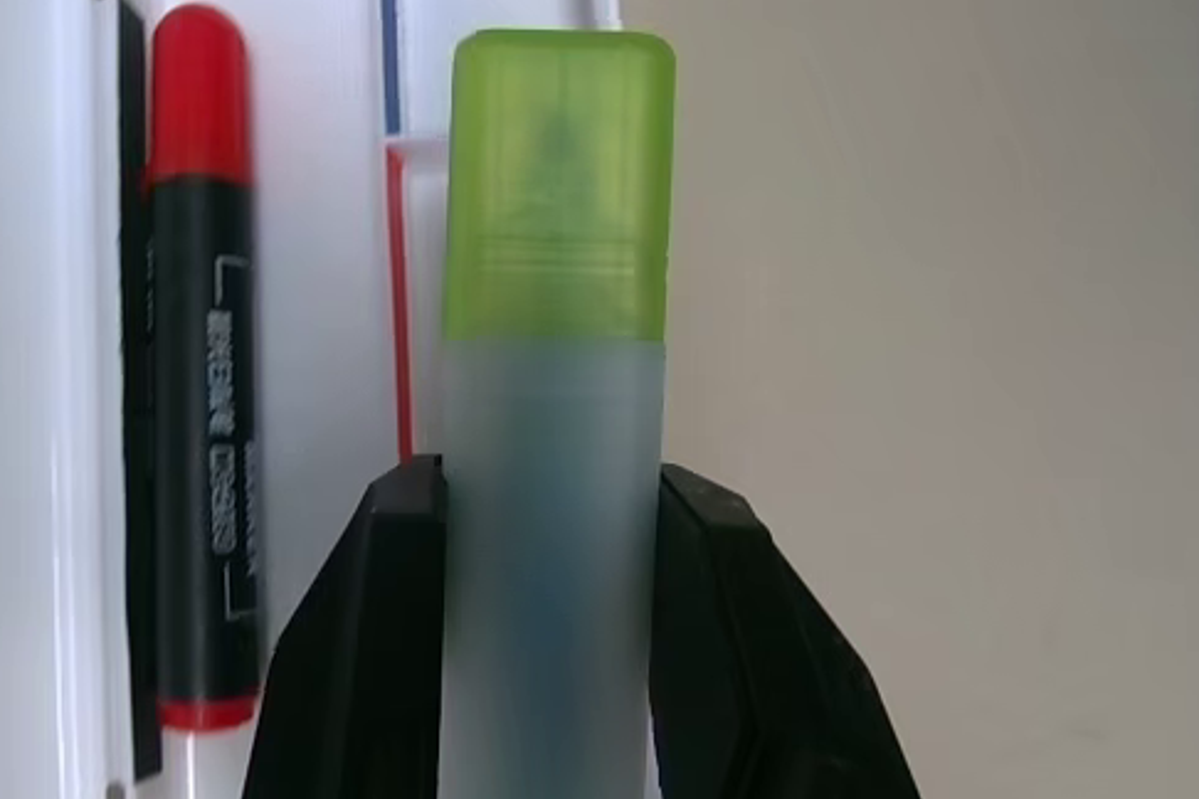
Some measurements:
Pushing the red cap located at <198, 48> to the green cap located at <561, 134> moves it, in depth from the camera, closer
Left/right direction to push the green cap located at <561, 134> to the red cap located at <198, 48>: left.
